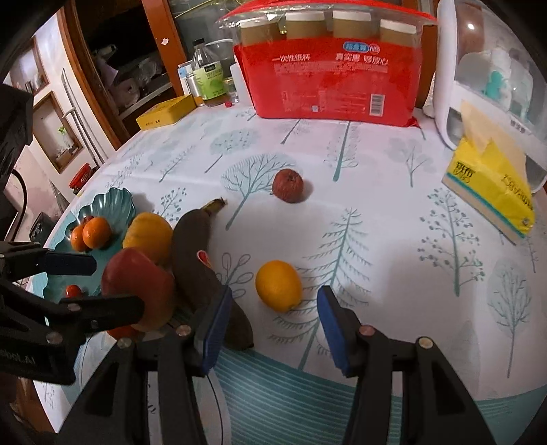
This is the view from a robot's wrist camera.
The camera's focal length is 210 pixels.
1. If tape were laid horizontally from the left edge of the picture, which would it reach using less tape, the orange at (97, 232) or the yellow round fruit at (278, 283)?
the orange
2. Assuming grippers parked at each side edge of the image and the closer one picks things up, will the right gripper pick up the orange at (97, 232)?
no
3. Stitching this image onto the right end of a panorama, would the yellow box at (170, 112) sit nearer the stitch line than the far edge?
yes
